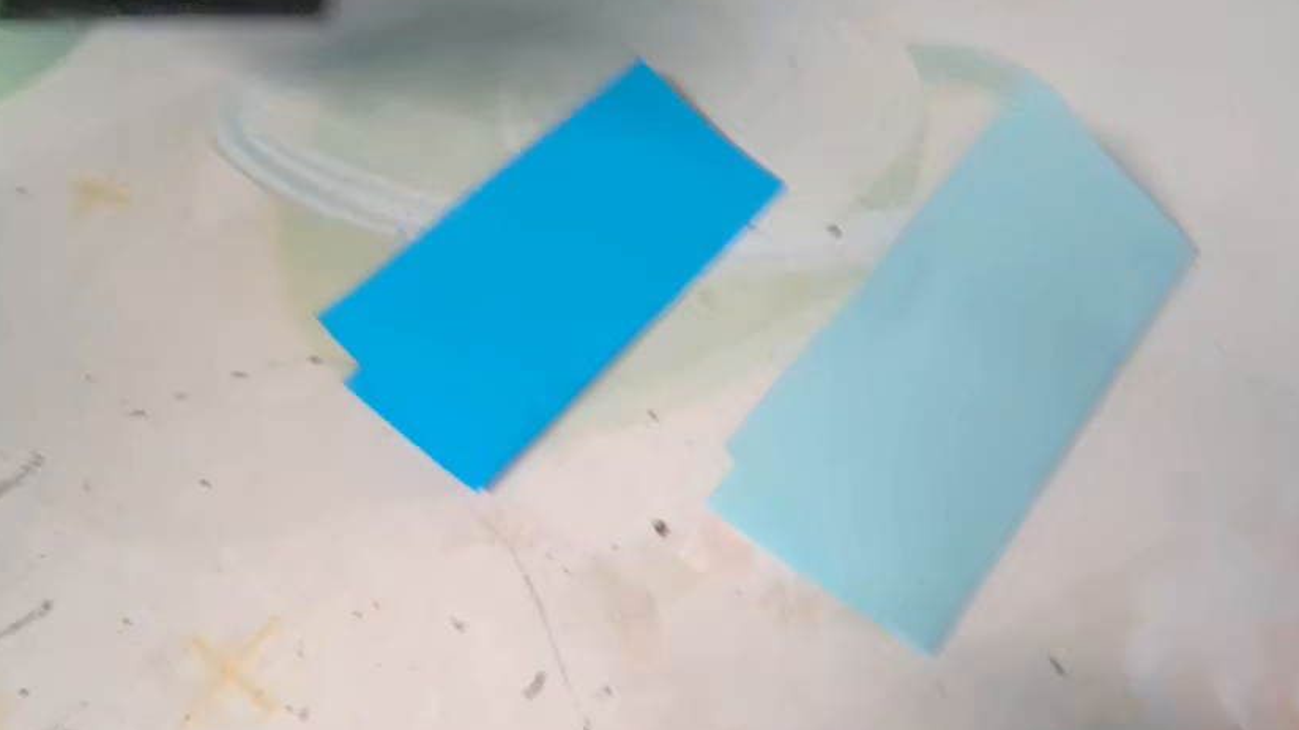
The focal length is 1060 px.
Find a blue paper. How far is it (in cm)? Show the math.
Pixel: (899, 446)
Edge pixels: (811, 579), (1098, 145)
Size in the image = sqrt((1098 - 811)^2 + (579 - 145)^2) = 520 px
Real size ≈ 12.3 cm
Depth = focal length * real size / size in the image = 1060 * 12.3 / 520 = 25.1 cm
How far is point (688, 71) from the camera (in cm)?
34.0
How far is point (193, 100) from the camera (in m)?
0.383
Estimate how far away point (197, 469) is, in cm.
28.9
